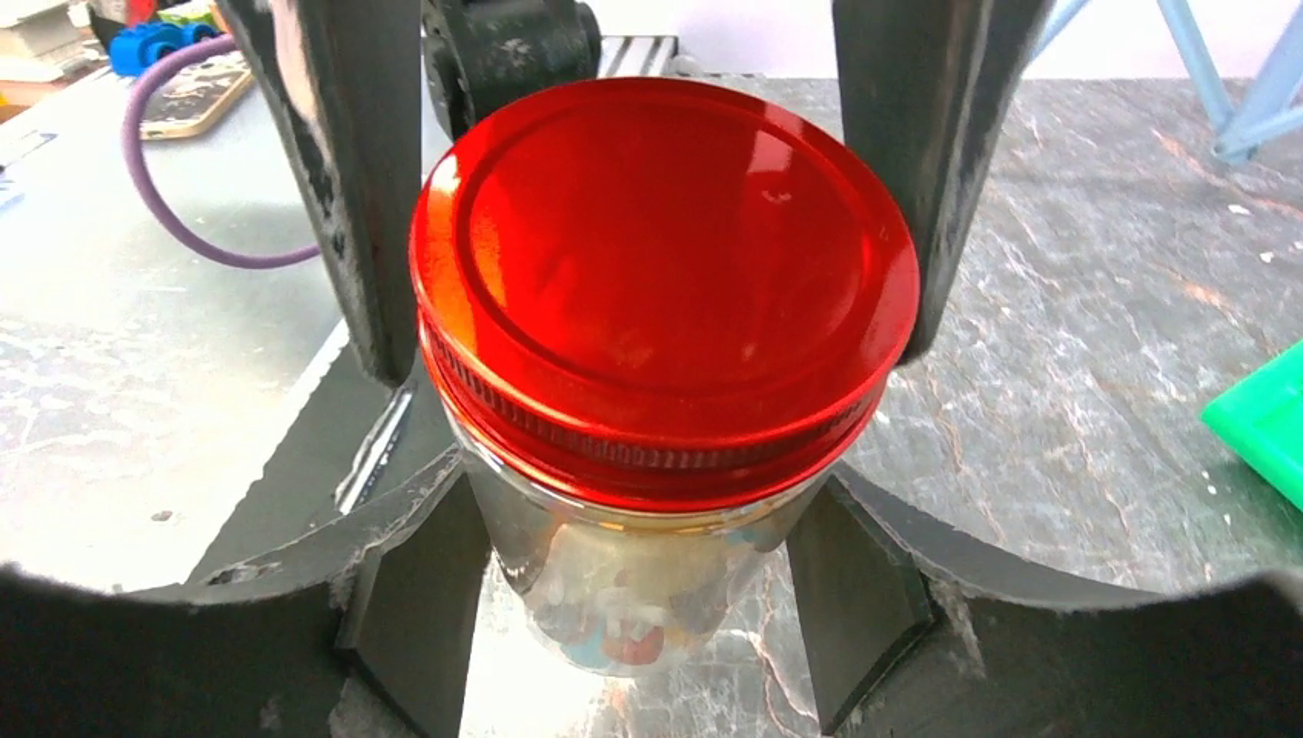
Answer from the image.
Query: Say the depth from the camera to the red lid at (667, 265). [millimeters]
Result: About 77 mm.
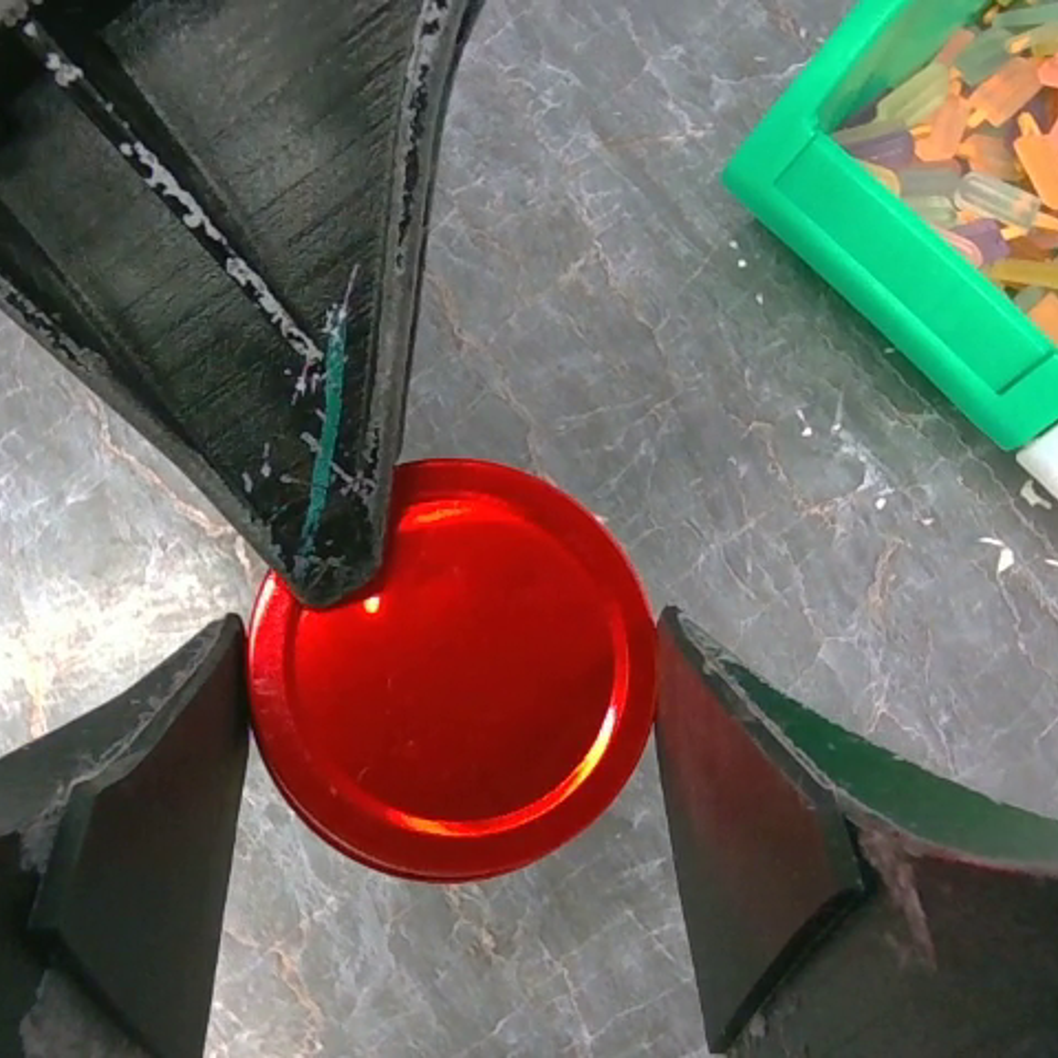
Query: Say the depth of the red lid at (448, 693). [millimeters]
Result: About 138 mm.
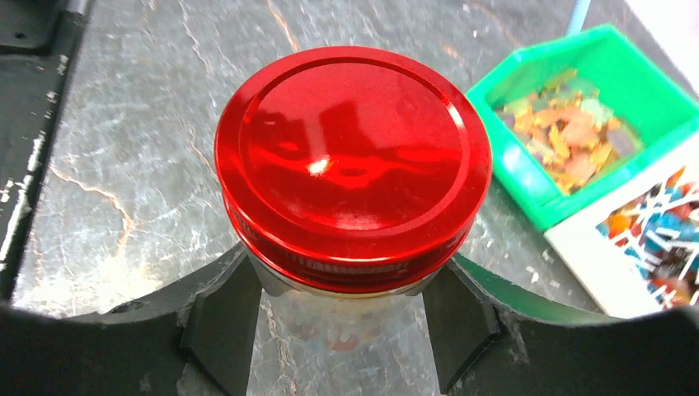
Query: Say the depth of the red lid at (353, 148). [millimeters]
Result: About 77 mm.
